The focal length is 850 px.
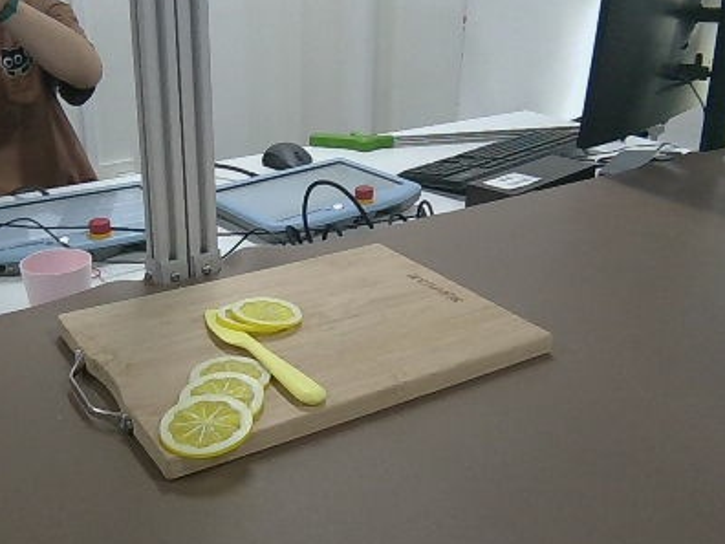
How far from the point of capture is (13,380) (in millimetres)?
625

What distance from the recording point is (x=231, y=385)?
575 mm

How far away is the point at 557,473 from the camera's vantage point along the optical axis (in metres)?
0.541

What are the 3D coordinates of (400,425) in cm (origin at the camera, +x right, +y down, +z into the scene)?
(2.5, 10.5, 58.5)

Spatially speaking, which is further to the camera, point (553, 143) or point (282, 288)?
point (553, 143)

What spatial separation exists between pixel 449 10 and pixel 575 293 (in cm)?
198.0

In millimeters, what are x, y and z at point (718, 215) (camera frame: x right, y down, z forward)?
(411, -66, 1015)

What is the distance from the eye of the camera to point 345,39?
2.857 meters

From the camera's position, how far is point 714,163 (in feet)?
4.027

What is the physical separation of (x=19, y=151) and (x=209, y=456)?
4.185 ft

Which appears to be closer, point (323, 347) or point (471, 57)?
point (323, 347)

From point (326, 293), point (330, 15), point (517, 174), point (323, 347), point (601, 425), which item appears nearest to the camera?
point (601, 425)

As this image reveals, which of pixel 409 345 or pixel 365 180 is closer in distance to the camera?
pixel 409 345

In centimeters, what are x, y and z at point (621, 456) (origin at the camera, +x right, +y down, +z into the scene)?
(16.6, 11.9, 56.0)

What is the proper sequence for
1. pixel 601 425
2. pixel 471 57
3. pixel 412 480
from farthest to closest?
pixel 471 57 → pixel 601 425 → pixel 412 480

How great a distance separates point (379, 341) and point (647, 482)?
21.9 cm

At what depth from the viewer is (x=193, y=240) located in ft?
2.566

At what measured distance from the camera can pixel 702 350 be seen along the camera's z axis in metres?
0.702

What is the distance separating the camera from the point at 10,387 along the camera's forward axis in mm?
614

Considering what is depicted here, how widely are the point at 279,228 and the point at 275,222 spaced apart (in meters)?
0.022

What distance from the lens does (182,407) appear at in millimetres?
549

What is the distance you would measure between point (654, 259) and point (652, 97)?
1.601 feet

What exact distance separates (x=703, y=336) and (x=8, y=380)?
1.836ft
